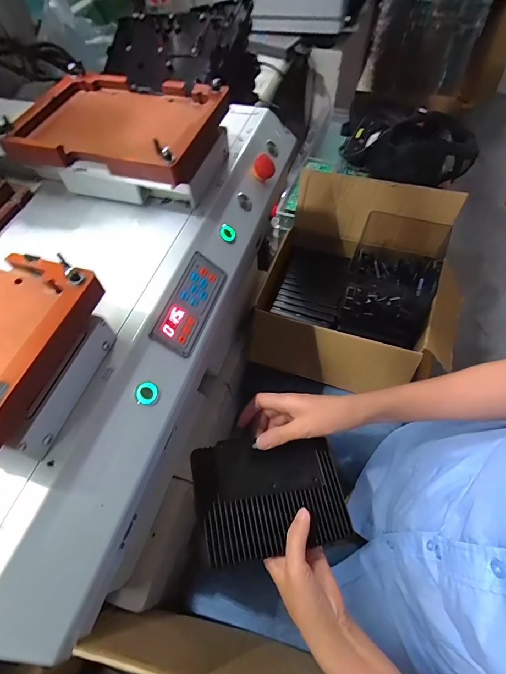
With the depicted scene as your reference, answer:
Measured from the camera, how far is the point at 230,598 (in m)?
0.52

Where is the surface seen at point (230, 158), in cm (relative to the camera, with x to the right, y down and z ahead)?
(-2.9, -22.7, 46.6)

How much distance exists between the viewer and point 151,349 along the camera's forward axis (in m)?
0.32

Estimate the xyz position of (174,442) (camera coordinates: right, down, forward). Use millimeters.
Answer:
(-142, 191, 594)

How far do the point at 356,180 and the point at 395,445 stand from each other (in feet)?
1.54

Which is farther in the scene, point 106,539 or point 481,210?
point 481,210

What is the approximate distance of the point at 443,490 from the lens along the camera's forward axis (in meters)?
0.36

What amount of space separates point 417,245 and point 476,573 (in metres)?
0.57

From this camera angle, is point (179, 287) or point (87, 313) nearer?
point (87, 313)

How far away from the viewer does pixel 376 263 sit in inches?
26.98

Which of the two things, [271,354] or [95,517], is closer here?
[95,517]

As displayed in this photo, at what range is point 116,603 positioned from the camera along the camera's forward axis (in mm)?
477

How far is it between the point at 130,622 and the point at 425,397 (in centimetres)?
50.3

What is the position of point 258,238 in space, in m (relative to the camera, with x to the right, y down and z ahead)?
(0.007, -0.141, 0.517)

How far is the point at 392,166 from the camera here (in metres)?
0.78

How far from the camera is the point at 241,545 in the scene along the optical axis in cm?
34.4

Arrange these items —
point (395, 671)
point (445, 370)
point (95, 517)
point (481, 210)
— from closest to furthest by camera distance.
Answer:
point (95, 517) < point (395, 671) < point (445, 370) < point (481, 210)

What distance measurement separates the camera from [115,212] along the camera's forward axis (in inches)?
16.58

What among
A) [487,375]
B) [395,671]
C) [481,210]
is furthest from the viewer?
[481,210]

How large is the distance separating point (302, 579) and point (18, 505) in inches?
10.94

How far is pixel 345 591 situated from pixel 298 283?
1.812ft

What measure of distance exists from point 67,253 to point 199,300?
0.17 metres

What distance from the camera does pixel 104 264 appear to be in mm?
404
